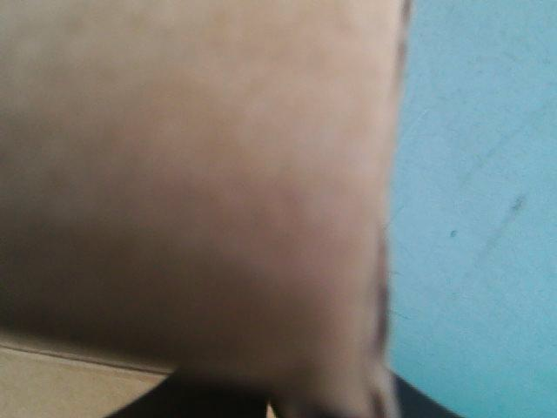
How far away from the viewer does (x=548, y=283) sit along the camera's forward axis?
228mm

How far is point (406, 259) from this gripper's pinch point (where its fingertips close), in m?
0.121

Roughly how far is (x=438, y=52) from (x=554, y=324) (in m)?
0.156

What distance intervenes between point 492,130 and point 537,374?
0.135 meters

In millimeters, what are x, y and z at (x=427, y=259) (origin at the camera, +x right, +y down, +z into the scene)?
(78, 37, 225)

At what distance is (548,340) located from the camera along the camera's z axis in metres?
0.232

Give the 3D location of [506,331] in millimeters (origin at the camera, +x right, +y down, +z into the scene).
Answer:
(122, 76, 231)

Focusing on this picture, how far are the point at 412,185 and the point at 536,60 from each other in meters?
0.085

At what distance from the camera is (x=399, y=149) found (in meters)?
0.217

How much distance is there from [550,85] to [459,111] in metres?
0.047

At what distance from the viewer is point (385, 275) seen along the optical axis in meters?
0.226

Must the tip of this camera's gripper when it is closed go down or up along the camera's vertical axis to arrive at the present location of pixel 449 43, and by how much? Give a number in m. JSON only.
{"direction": "up", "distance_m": 0.103}

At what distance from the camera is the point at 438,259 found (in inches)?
8.85

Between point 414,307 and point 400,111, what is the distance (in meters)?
0.102

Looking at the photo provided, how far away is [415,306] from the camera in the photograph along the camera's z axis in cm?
22.8

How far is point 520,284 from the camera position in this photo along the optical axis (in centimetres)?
22.7

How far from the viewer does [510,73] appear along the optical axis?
21.4cm

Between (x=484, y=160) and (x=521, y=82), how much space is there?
42 mm

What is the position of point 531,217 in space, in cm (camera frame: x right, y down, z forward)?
(13.0, 1.5, 22.3)

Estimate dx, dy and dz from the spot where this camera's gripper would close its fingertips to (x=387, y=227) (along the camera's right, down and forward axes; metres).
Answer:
(0.055, -0.012, 0.100)

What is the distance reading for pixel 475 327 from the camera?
23.0cm

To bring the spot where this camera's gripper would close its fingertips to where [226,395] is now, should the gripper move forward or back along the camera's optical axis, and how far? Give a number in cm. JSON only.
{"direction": "back", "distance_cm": 5.8}
